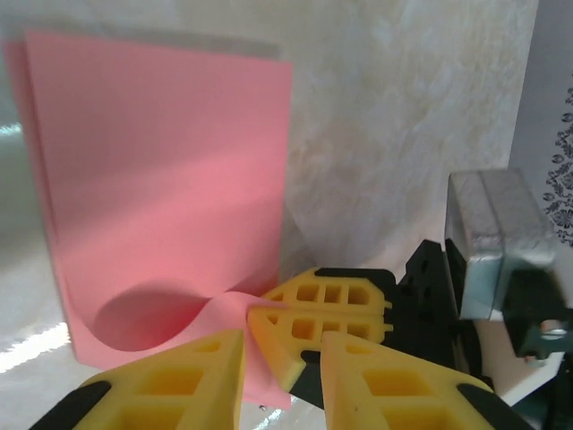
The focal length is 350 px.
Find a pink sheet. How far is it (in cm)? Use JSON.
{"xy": [156, 142], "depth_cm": 12.1}
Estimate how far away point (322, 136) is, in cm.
18.5
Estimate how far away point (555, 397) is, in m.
0.127
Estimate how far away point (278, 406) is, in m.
0.166
